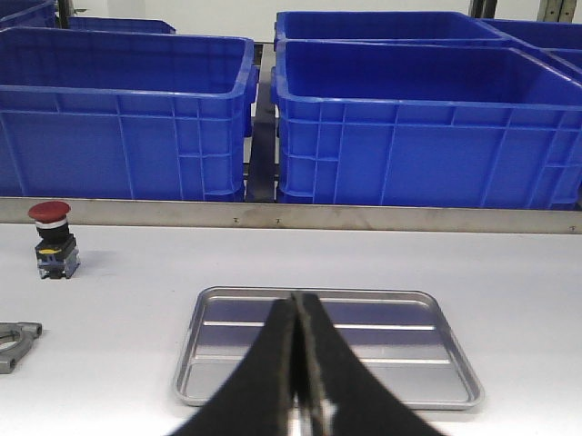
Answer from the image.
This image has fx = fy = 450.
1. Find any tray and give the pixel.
(219, 364)
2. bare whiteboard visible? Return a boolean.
False
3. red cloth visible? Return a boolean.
False
